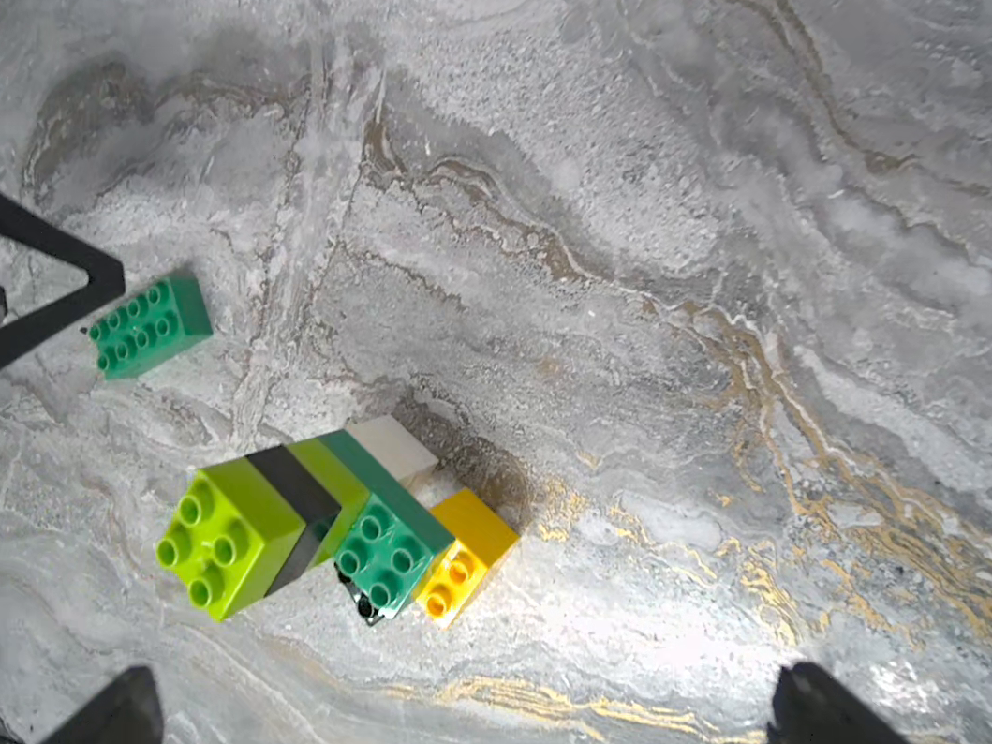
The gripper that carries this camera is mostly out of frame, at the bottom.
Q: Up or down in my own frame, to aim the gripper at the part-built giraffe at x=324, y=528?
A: Move down.
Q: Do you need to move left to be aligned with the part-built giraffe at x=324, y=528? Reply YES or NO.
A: YES
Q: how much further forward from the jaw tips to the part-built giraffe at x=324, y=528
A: Looks like 10.0 cm.
